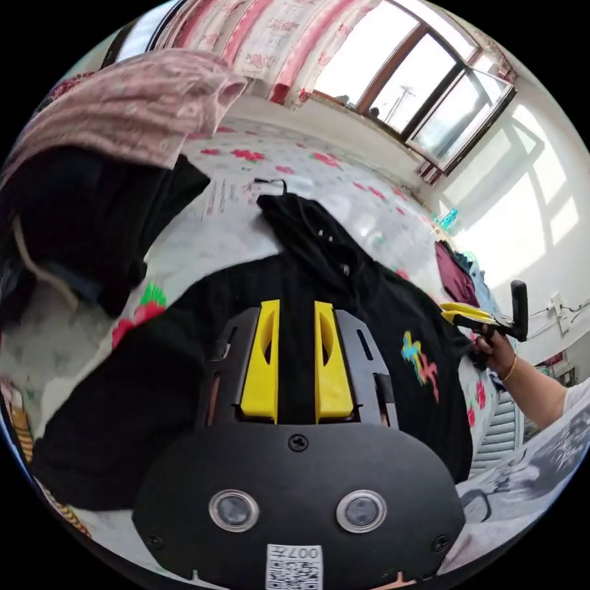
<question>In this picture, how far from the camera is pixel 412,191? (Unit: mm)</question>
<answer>1518 mm from the camera.</answer>
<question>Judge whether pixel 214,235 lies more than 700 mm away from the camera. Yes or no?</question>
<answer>no</answer>
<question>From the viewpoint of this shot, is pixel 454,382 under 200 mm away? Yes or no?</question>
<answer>no</answer>
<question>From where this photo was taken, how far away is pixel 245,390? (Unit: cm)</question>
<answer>Estimated at 6.5 cm.</answer>
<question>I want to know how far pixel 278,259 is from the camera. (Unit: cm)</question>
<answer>About 33.4 cm from the camera.</answer>
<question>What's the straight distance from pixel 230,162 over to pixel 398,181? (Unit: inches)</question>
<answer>~69.6 in</answer>
